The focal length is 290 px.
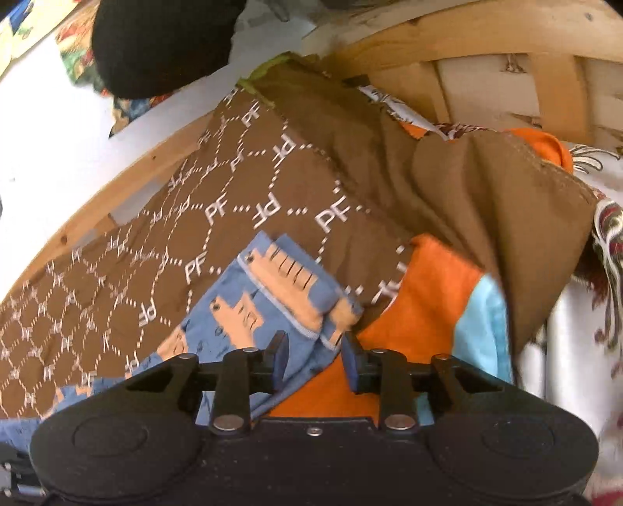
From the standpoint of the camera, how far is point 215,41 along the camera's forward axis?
27.2 centimetres

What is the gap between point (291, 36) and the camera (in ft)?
1.654

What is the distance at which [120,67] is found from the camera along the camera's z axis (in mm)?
252

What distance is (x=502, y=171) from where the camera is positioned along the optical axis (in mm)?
103

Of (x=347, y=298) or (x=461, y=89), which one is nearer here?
(x=347, y=298)

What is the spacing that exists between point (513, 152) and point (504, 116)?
20.4 cm

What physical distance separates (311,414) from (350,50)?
0.472 metres

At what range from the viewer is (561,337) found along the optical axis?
0.251 ft

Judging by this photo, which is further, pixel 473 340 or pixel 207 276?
pixel 207 276

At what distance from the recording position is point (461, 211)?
115 mm

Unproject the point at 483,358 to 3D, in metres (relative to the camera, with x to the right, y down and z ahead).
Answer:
(0.060, 0.032, 0.089)

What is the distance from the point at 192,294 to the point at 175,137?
37.1 centimetres

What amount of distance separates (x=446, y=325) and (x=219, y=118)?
0.454 metres

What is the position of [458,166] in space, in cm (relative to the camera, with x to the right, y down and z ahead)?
(7.0, -5.0, 12.3)

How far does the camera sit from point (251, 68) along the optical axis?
0.522 metres

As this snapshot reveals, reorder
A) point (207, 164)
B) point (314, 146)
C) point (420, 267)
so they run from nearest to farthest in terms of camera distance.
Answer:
point (420, 267) < point (314, 146) < point (207, 164)

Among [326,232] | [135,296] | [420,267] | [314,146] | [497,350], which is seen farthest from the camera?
[135,296]

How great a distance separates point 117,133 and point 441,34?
0.635m

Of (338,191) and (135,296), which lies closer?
(338,191)

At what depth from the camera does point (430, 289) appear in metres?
0.109

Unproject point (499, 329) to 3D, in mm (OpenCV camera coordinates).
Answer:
(67, 22, 89)

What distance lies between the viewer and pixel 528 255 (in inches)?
3.48

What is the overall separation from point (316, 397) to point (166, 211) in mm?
414
